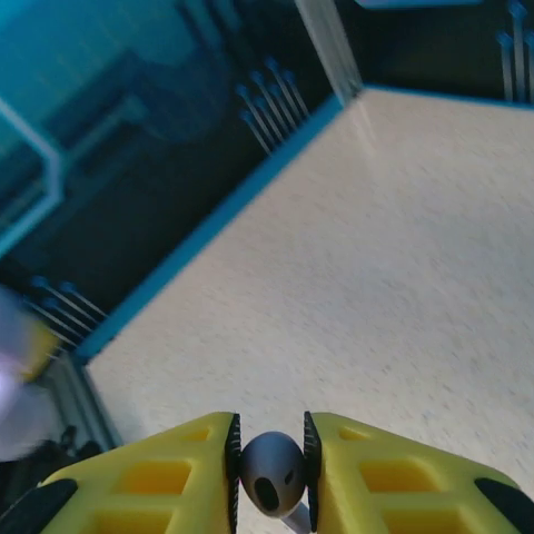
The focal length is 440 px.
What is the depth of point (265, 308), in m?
0.602
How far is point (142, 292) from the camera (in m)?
0.779
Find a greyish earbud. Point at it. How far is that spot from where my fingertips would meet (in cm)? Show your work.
Where the fingertips would meet: at (271, 433), depth ≈ 9.3 cm
Greyish earbud: at (270, 473), depth ≈ 8.3 cm
Forward = object depth - fingertip depth = 8.3 - 9.3 = -1.0 cm
Right of the fingertips ≈ 0.0 cm
Down from the fingertips ≈ 0.4 cm
Straight-line distance = √(forward² + right² + down²) = √((-1.0)² + 0.0² + 0.4²) = 1.1 cm
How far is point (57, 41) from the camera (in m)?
0.585
